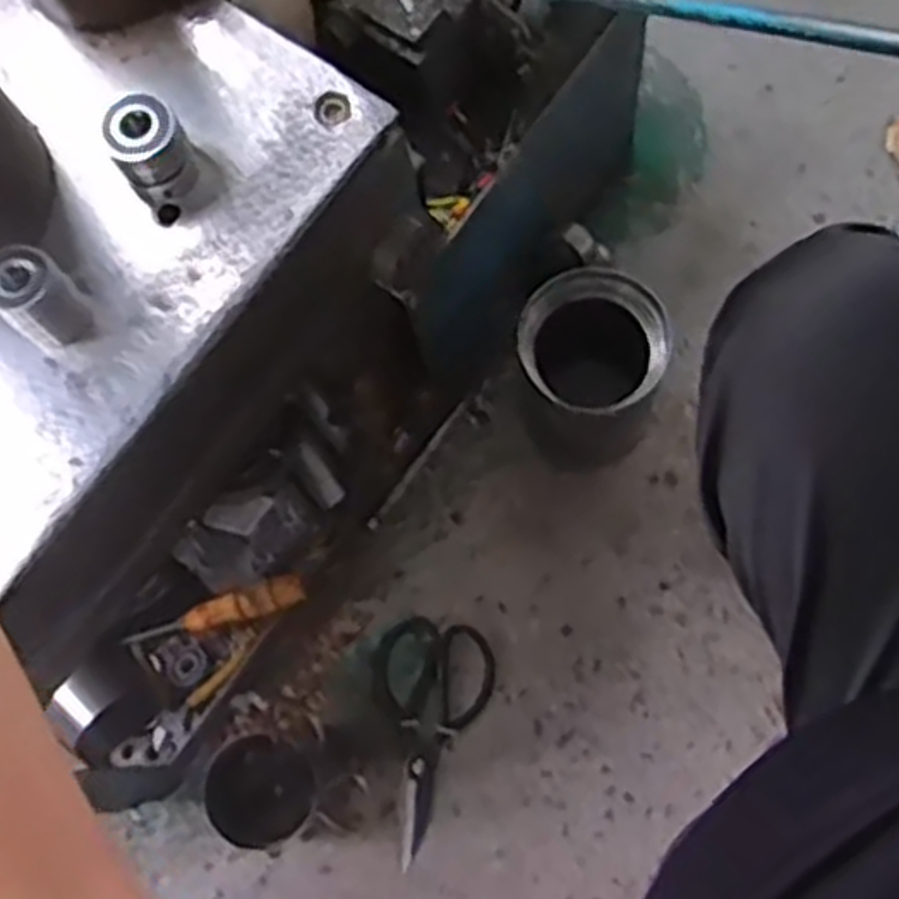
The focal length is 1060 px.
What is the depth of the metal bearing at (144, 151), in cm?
54.9
